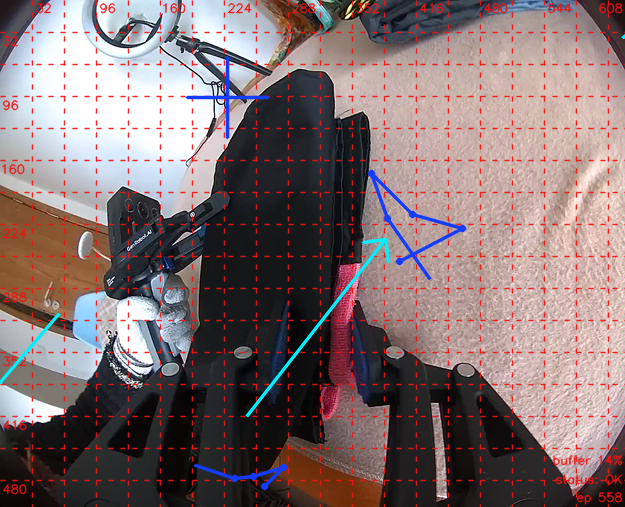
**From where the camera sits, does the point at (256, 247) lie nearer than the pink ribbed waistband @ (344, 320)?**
No

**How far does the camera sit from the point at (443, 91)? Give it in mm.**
112

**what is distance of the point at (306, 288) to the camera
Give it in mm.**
124

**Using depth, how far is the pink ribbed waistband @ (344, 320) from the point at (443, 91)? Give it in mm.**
149

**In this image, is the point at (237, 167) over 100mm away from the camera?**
Yes

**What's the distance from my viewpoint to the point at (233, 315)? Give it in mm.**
161

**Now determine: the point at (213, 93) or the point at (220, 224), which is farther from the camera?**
point at (213, 93)

